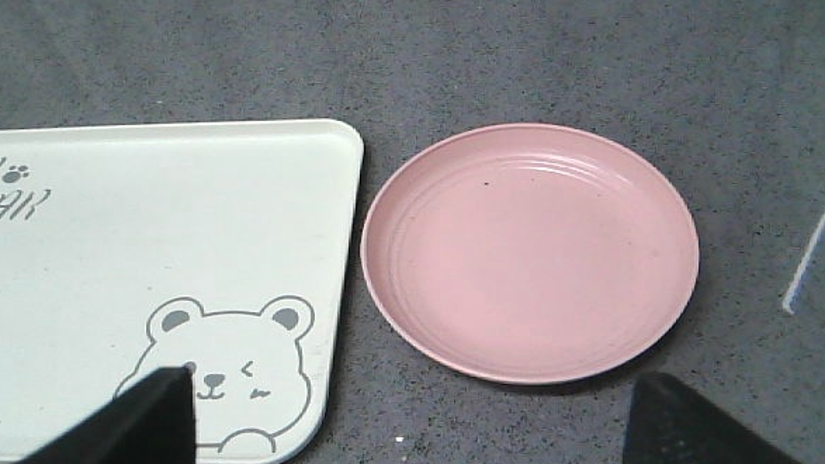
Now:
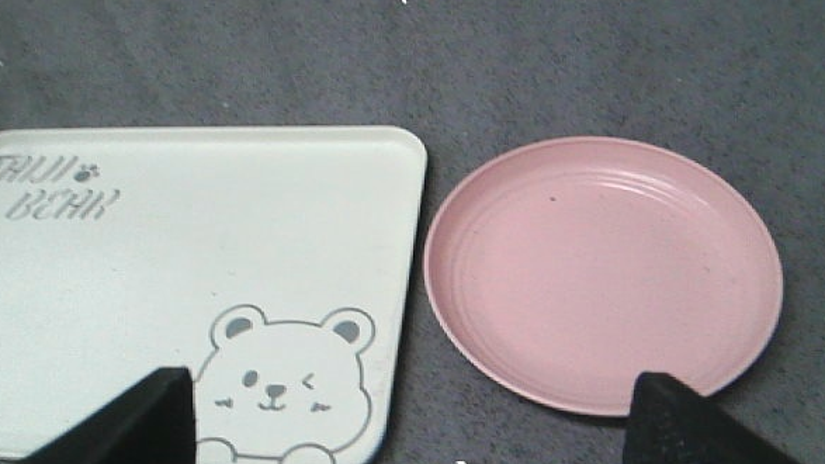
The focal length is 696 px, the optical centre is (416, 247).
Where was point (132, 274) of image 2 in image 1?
[66, 272]
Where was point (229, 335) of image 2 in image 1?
[166, 328]
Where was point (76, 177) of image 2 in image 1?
[5, 179]
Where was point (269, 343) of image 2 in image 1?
[207, 334]
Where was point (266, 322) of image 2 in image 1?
[203, 314]
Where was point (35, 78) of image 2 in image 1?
out of view
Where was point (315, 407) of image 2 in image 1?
[254, 393]
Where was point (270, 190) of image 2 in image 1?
[206, 184]
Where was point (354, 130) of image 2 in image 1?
[290, 122]
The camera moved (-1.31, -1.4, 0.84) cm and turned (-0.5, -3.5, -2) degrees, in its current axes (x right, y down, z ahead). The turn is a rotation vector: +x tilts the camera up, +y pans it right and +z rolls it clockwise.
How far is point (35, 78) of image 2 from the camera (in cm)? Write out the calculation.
Match in image 1: out of view, so can't triangulate
Depth ~ 65.6 cm
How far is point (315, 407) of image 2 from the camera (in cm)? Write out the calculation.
Match in image 1: (254, 393)
Lens distortion: small
Corrected for the turn = (254, 393) rotated by (0.5, 3.5, 2) degrees = (294, 380)
Shift in y = 380 - 407 = -27 px
Pixels from centre = 380 - 247 = 133 px
Depth = (focal length * move down - pixels from centre * move ahead) / shift = (696 * (-1.4) - 133 * 0.84) / (-27) = (-974.4 - 111.72) / (-27) = -1086.12 / (-27) = 40.2 cm
